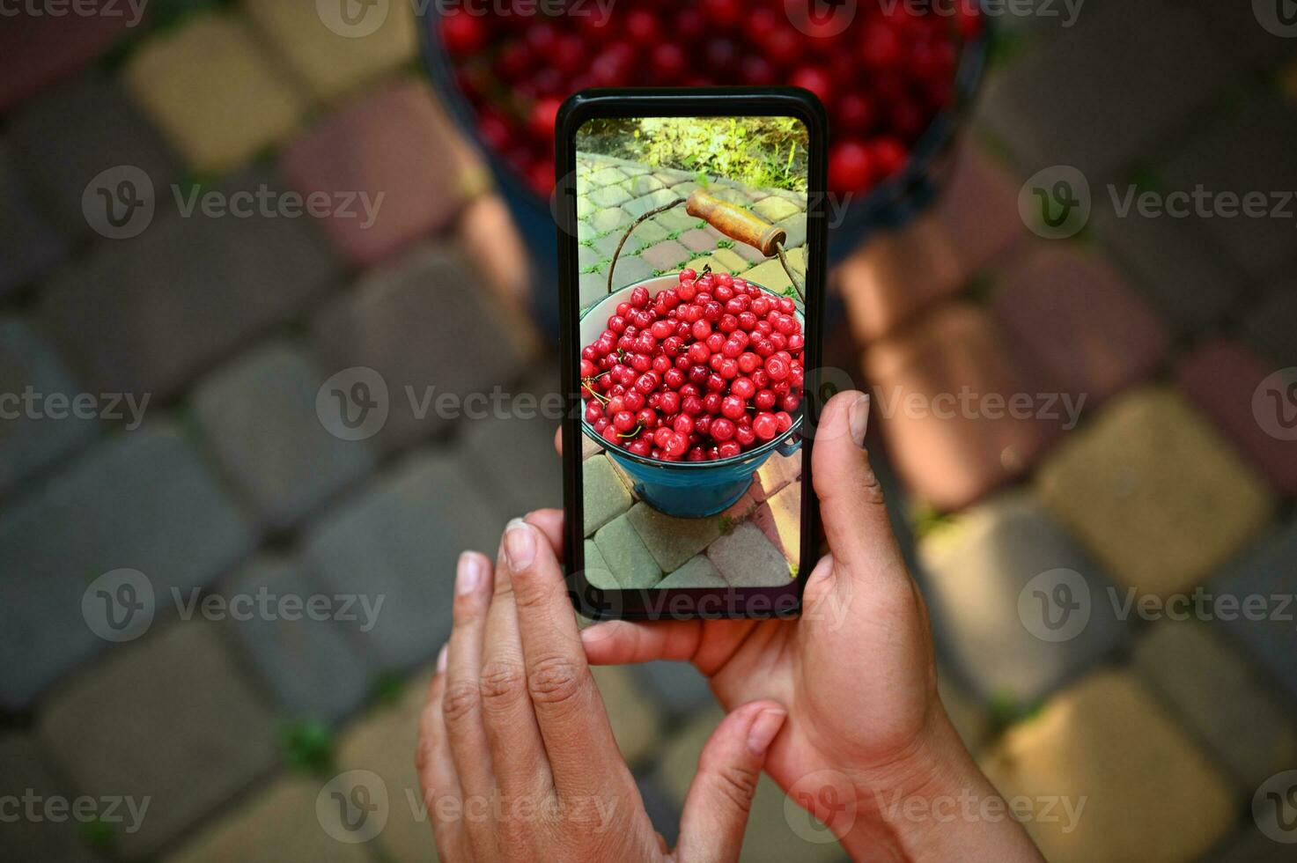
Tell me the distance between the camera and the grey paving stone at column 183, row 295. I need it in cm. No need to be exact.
64
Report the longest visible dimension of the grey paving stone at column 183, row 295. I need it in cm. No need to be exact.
13
